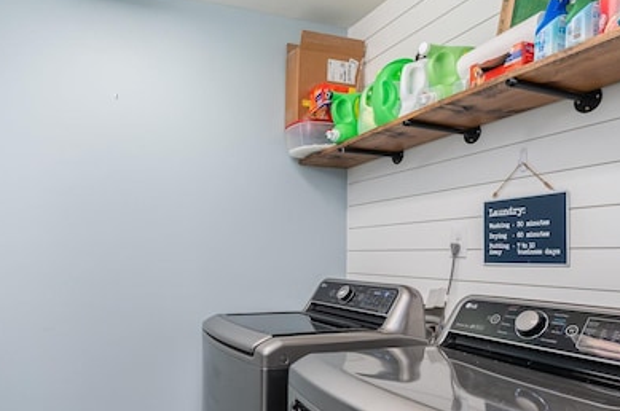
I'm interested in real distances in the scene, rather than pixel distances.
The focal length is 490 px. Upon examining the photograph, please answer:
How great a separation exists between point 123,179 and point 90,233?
0.27 m

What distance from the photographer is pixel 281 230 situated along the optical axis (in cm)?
241

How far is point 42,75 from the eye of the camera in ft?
6.52

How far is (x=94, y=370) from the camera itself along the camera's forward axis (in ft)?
6.45

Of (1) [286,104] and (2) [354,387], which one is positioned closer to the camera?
(2) [354,387]

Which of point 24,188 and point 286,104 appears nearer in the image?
point 24,188

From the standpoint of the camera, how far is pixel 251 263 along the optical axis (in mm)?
2324

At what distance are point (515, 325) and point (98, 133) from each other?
68.4 inches

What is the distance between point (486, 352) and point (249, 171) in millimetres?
1389

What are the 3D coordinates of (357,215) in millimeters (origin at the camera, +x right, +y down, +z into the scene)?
(228, 58, 2491)

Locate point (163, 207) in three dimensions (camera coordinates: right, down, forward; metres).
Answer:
(-0.66, 0.01, 2.15)

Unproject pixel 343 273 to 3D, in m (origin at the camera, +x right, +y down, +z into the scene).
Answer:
(0.16, 0.35, 2.54)

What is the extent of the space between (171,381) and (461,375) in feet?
4.68

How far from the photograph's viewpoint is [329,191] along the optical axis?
2.55 metres

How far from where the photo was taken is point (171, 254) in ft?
7.07

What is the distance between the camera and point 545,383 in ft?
3.54

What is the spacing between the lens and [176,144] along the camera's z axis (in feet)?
7.24

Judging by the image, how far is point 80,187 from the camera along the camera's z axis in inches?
79.1

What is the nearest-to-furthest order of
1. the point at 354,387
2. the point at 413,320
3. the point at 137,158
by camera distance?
the point at 354,387 → the point at 413,320 → the point at 137,158

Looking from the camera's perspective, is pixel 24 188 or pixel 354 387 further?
pixel 24 188

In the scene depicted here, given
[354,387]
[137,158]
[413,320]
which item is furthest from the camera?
[137,158]

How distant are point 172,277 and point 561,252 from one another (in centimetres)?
150

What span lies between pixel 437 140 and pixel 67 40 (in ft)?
5.17
